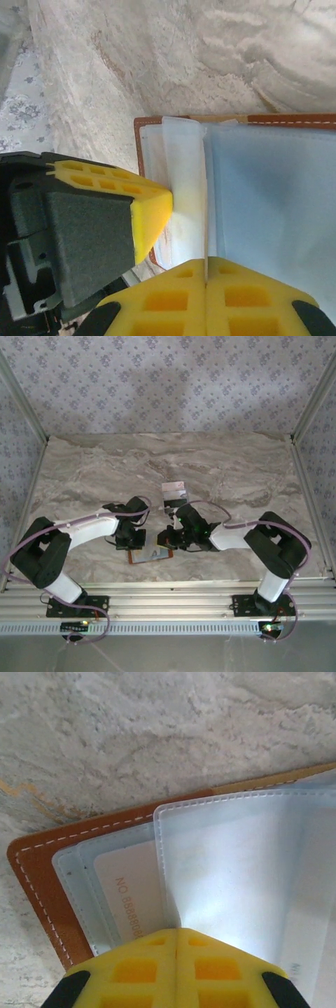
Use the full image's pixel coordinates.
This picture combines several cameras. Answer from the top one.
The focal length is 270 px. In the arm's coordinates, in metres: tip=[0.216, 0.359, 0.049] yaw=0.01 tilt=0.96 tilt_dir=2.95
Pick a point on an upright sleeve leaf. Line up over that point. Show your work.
Upright sleeve leaf: at (205, 210)
Going straight down, the gripper lands at: (258, 247)
Gap right in the image ~ -0.030 m
Gap up in the image ~ 0.006 m
Image right, in the arm's axes = (cos(yaw), sin(yaw)) = (cos(0.01), sin(0.01)) = (1.000, 0.010)
Image up, in the arm's axes = (-sin(yaw), cos(yaw)) = (-0.010, 1.000)
Move = gap right * image right + gap up * image up = -0.030 * (1.000, 0.010) + 0.006 * (-0.010, 1.000) = (-0.030, 0.006) m
Target = tip + move = (0.216, 0.359) + (-0.030, 0.006) = (0.186, 0.365) m
Distance to move = sqrt((-0.030)**2 + 0.006**2) = 0.031 m
Lined up before moving (within 0.02 m)? 0.031 >= 0.02, so no
